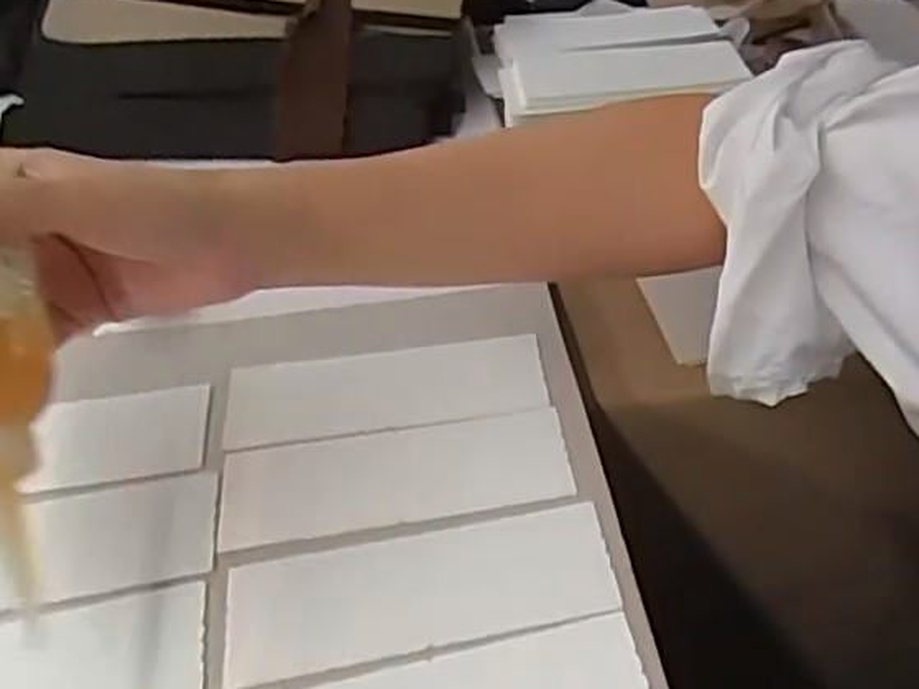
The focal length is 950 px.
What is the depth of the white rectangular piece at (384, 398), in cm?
46.1
